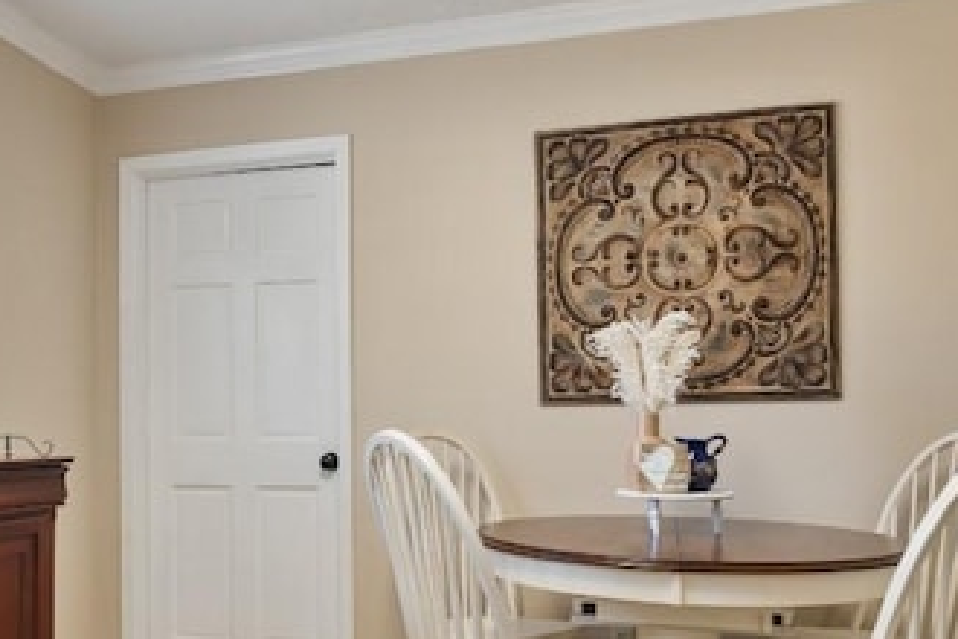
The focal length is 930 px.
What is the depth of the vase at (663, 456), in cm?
244.8
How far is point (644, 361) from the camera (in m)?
2.545
